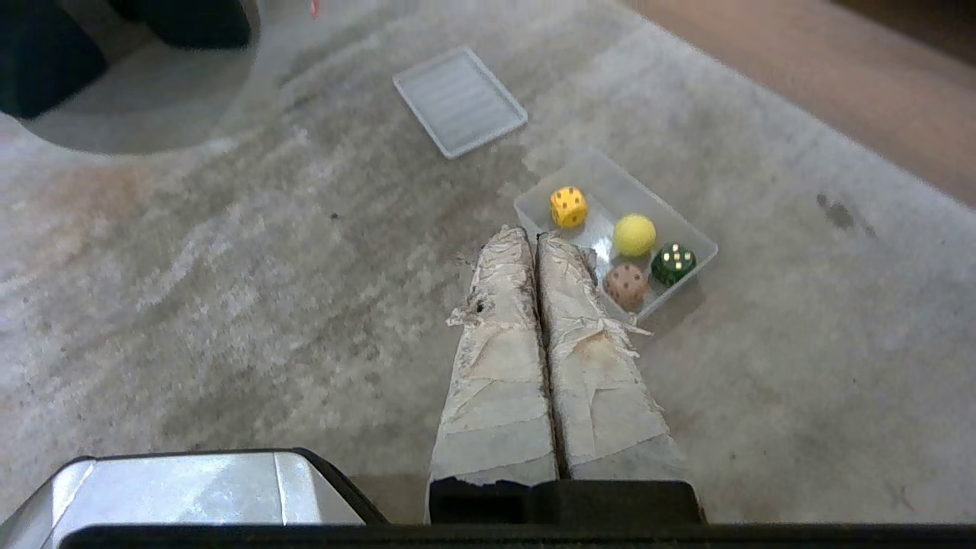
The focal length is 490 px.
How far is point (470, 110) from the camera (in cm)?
99.4
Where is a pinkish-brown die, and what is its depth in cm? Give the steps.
Location: (625, 280)
Edges: (612, 270), (642, 299)
Apparent size = sqrt((642 - 612)^2 + (299 - 270)^2) = 42 px
Actual size ≈ 6.1 cm
Depth = focal length * actual size / apparent size = 490 * 6.1 / 42 = 71.2 cm
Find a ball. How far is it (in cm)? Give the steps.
Location: (635, 233)
Edges: (613, 235), (656, 235)
Apparent size = 656 - 613 = 43 px
Actual size ≈ 6.4 cm
Depth = focal length * actual size / apparent size = 490 * 6.4 / 43 = 72.9 cm
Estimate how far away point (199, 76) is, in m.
1.14
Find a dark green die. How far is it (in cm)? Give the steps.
Location: (672, 264)
Edges: (656, 279), (687, 249)
Apparent size = sqrt((687 - 656)^2 + (279 - 249)^2) = 43 px
Actual size ≈ 6.4 cm
Depth = focal length * actual size / apparent size = 490 * 6.4 / 43 = 72.9 cm
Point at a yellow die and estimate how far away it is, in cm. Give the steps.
Location: (567, 200)
Edges: (566, 186), (570, 227)
Apparent size = sqrt((570 - 566)^2 + (227 - 186)^2) = 41 px
Actual size ≈ 6.8 cm
Depth = focal length * actual size / apparent size = 490 * 6.8 / 41 = 81.3 cm
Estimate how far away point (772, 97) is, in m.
0.93
